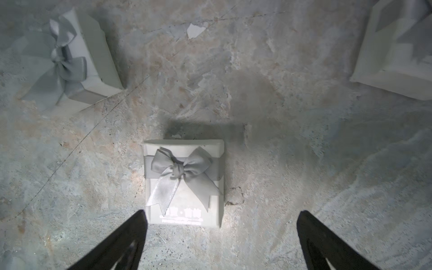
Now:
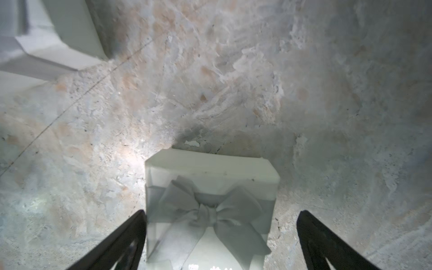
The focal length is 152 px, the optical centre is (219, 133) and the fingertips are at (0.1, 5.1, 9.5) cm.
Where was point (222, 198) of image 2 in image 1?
[187, 158]
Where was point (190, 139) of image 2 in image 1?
[175, 134]
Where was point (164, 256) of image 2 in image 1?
[155, 201]
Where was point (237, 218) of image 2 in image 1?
[196, 169]
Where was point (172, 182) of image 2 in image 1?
[157, 150]
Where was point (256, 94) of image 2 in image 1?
[214, 100]
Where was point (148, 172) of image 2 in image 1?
[145, 148]
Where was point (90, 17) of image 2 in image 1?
[115, 67]
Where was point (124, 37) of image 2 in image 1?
[133, 75]
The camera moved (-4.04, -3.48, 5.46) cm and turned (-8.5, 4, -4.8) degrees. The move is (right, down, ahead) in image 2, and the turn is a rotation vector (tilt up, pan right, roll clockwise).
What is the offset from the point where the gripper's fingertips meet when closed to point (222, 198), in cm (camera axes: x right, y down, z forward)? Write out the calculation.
In image 1: (187, 158)
Lens distortion: small
Without the rotation = (187, 158) rotated by (8.5, -4, 4.8) degrees = (175, 132)
Parallax in y = 132 - 198 = -66 px
Pixels from centre = 132 - 133 = -1 px
Depth = (focal length * move down - pixels from centre * move ahead) / parallax = (152 * (-3.48) - (-1) * 5.46) / (-66) = (-528.96 - (-5.46)) / (-66) = -523.5 / (-66) = 7.9 cm
Right of the camera ~ 0.1 cm
Down from the camera ~ 3.2 cm
From the fingertips = (right, down, depth) - fingertips = (0.1, 3.2, 7.9) - (0.1, 5.1, 9.5) = (0.0, -1.9, -1.6) cm
Between the fingers? no
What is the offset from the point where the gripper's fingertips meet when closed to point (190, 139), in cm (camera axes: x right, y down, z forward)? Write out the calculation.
In image 1: (175, 134)
Lens distortion: small
Without the rotation = (175, 134) rotated by (8.5, -4, 4.8) degrees = (164, 107)
Parallax in y = 107 - 139 = -32 px
Pixels from centre = 107 - 133 = -26 px
Depth = (focal length * move down - pixels from centre * move ahead) / parallax = (152 * (-3.48) - (-26) * 5.46) / (-32) = (-528.96 - (-141.96)) / (-32) = -387 / (-32) = 12.1 cm
Right of the camera = (x - centre x) * depth / focal length = (190 - 219) * 12.1 / 152 = -2.3 cm
Down from the camera = (y - centre y) * depth / focal length = (139 - 133) * 12.1 / 152 = 0.5 cm
From the fingertips = (right, down, depth) - fingertips = (-2.3, 0.5, 12.1) - (0.1, 5.1, 9.5) = (-2.4, -4.6, 2.6) cm
Between the fingers? no
